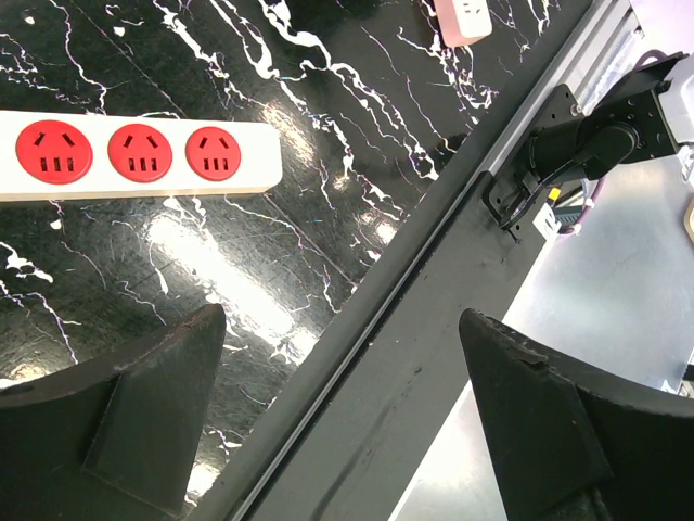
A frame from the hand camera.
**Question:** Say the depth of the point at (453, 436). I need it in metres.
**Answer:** The point at (453, 436) sits about 0.426m away.

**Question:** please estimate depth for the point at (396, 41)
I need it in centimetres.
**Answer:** That's 39.3cm.

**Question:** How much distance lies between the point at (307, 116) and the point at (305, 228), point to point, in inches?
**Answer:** It's about 3.7in.

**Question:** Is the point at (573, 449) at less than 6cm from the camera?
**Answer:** Nope.

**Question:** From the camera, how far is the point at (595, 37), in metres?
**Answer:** I'd say 0.548m.

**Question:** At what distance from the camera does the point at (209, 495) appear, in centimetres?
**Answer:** About 31.2cm.

